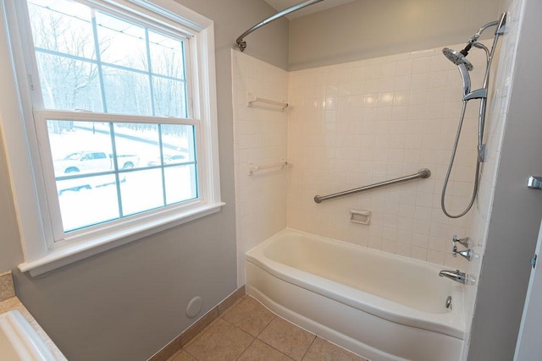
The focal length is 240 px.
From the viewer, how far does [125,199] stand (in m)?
1.33

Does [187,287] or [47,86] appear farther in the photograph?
[187,287]

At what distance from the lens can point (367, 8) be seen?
192 centimetres

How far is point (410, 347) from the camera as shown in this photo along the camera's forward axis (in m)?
1.40

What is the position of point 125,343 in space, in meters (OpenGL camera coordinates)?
(-0.79, -0.88, -1.31)

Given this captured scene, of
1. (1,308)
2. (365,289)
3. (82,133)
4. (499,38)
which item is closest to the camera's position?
(1,308)

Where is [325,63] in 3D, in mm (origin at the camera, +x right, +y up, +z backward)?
(486, 1039, -2160)

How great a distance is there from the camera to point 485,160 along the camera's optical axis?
1.31 metres

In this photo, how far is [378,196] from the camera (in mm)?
2096

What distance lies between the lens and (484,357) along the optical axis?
106 centimetres

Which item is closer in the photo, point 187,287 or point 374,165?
point 187,287

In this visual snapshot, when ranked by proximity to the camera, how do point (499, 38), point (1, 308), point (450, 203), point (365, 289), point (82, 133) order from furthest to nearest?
1. point (365, 289)
2. point (450, 203)
3. point (499, 38)
4. point (82, 133)
5. point (1, 308)

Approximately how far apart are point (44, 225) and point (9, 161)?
29 cm

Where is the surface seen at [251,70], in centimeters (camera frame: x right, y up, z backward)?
(-15, 87, -192)

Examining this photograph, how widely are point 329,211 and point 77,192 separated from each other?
6.35ft

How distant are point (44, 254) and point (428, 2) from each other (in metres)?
2.67

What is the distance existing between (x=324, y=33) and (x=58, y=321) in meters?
2.60

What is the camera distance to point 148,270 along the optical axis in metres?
1.38

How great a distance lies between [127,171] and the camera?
51.8 inches

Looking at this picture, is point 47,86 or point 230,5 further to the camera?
point 230,5

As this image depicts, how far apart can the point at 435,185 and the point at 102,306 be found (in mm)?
2258

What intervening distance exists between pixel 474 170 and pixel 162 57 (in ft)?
7.13

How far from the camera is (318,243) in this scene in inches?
95.0
